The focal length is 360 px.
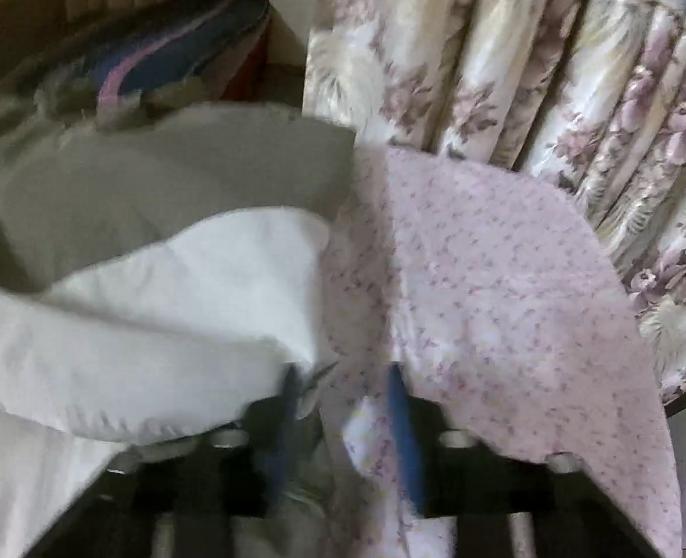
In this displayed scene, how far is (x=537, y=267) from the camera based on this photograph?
22.8 centimetres

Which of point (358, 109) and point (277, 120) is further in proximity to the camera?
point (358, 109)

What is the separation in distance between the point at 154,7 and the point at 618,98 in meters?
2.785

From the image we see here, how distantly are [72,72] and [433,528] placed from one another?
156.9 centimetres

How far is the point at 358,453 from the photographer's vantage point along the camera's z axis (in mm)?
141

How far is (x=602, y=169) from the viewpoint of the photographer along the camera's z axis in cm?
29.0

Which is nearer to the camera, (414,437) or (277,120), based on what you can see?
(414,437)

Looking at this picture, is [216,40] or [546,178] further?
[216,40]

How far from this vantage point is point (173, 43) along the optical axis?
1055mm

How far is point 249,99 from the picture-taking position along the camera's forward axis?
176.1 centimetres

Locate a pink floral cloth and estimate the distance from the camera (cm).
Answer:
(486, 274), 21.5 cm

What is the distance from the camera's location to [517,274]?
0.724 feet

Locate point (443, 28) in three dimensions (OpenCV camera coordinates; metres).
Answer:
(0.077, -0.192, 0.217)

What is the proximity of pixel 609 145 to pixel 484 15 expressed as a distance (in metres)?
0.184

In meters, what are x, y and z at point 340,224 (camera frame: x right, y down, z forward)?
(-0.001, -0.035, 0.226)

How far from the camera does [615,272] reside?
0.792 feet

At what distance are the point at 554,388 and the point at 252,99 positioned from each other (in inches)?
81.49

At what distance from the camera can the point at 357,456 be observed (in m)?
0.140
